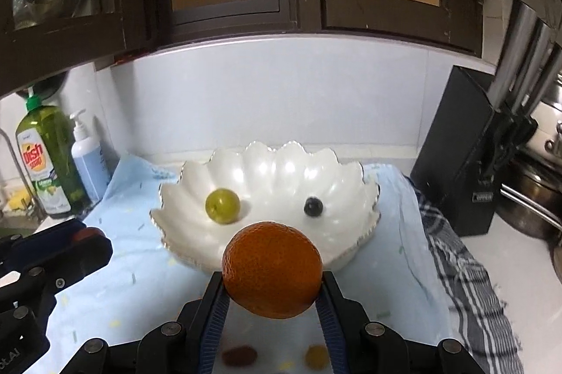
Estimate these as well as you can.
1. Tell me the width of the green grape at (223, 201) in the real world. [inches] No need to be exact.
Around 2 inches.
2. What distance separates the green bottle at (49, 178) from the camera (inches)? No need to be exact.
Around 15 inches.
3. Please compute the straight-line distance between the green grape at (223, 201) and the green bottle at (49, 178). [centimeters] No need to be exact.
Around 35 centimeters.
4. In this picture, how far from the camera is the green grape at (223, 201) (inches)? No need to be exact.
Around 14 inches.
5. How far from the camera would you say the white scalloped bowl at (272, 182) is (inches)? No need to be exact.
Around 17 inches.
